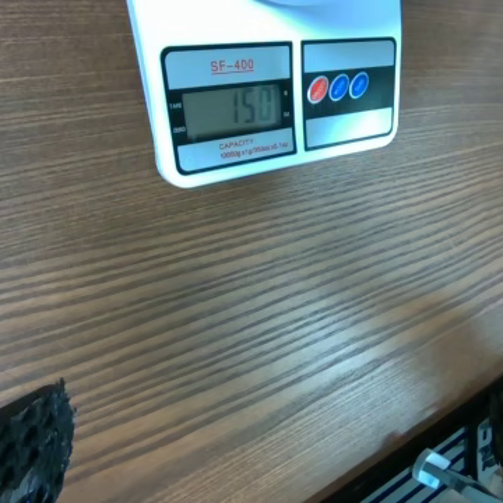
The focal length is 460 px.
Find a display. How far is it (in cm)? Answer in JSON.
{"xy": [234, 111], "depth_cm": 21.4}
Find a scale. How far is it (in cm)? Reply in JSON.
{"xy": [271, 71], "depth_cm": 21.9}
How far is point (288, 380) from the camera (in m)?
0.29
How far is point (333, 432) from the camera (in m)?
0.33
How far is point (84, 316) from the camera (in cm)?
21.3
